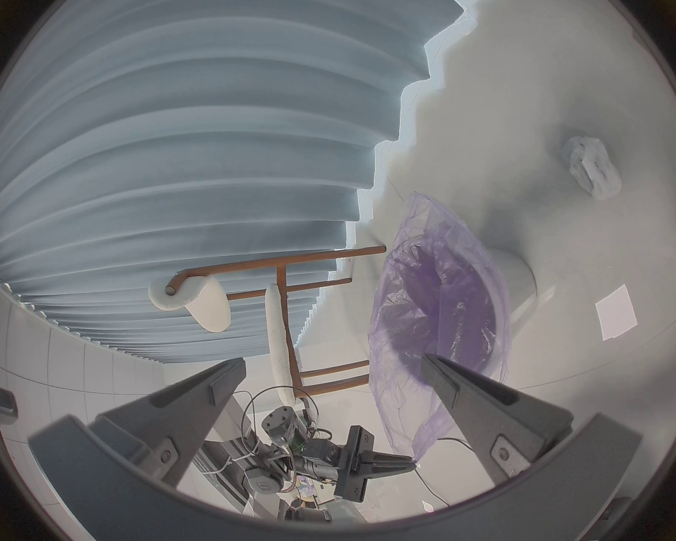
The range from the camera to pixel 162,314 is 118.5 cm.
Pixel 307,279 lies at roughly 117.8 cm from the camera.
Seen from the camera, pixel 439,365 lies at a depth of 7.1 cm.
